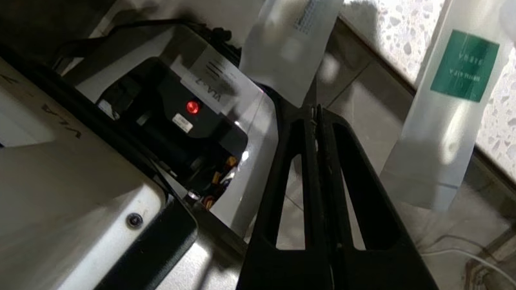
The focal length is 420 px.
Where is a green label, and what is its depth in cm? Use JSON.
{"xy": [467, 61], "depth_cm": 18.9}
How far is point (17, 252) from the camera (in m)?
0.15
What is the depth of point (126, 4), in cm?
105.8
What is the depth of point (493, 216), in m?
1.11
